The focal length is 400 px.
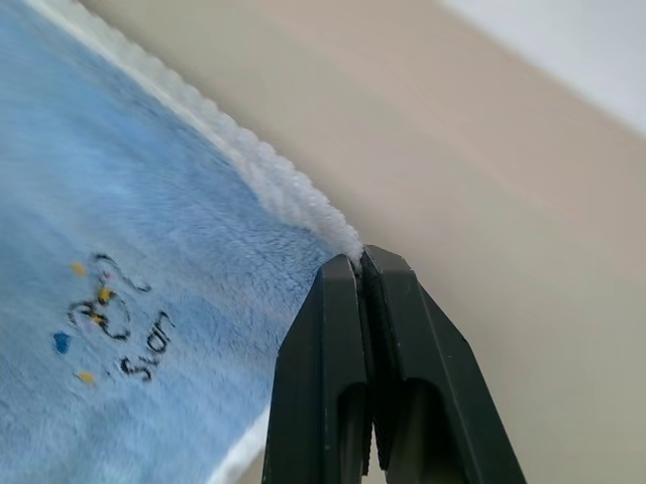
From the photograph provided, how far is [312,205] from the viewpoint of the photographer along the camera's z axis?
3.92 inches

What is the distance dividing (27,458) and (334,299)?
0.480 ft

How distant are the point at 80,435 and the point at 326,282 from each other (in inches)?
4.76

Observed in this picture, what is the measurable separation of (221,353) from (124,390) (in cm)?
4.4

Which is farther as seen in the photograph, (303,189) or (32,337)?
(32,337)

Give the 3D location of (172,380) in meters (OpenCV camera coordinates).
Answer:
(-0.048, 0.046, 0.131)

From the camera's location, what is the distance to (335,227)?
0.311 ft

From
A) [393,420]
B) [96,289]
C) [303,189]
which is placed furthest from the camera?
[96,289]

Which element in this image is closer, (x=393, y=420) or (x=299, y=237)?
(x=393, y=420)

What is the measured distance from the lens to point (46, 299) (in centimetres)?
14.3

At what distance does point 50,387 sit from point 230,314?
0.08 meters

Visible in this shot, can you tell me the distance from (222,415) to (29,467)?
82 millimetres

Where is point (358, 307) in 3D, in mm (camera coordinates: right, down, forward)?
(8, 13, 78)

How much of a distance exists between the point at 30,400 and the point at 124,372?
0.04m

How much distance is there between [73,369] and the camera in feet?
0.46

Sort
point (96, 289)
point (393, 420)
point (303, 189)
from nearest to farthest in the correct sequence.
point (393, 420) < point (303, 189) < point (96, 289)

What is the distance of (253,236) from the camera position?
0.11m

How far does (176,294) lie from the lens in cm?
12.5

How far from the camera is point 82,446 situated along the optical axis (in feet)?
0.45

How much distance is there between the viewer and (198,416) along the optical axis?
0.419ft

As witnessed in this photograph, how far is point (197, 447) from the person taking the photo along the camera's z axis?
0.419 ft

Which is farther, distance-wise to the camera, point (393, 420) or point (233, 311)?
point (233, 311)

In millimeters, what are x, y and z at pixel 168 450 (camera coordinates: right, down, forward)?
(-50, 69, 131)
